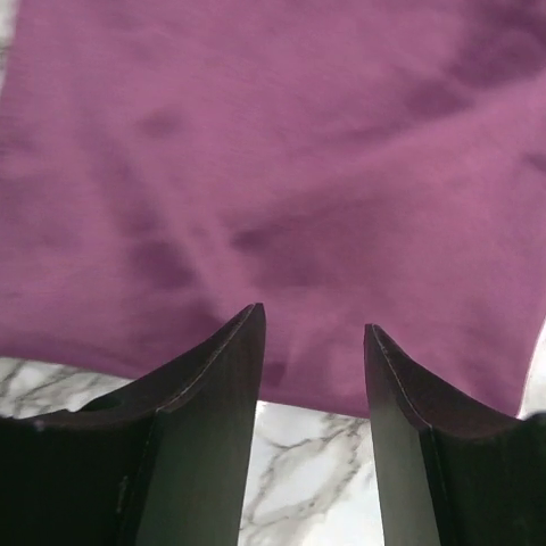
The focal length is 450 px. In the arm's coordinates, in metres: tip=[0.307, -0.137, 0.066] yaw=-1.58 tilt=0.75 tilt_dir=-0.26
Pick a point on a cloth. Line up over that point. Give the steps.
Cloth: pixel (346, 165)
Where the gripper would land: (290, 306)
Gap right in the image ≈ 0.025 m
Gap up in the image ≈ 0.060 m
Image right, in the arm's axes = (cos(yaw), sin(yaw)) = (cos(-1.58), sin(-1.58)) = (-0.009, -1.000)
Image up, in the arm's axes = (-sin(yaw), cos(yaw)) = (1.000, -0.009)
Move = gap right × image right + gap up × image up = 0.025 × (-0.009, -1.000) + 0.060 × (1.000, -0.009) = (0.060, -0.026) m
Target = tip + move = (0.307, -0.137) + (0.060, -0.026) = (0.367, -0.163) m
Distance to move = √(0.060² + (-0.026)²) = 0.065 m
Lined up already (within 0.02 m)? 0.065 ≥ 0.02, so no
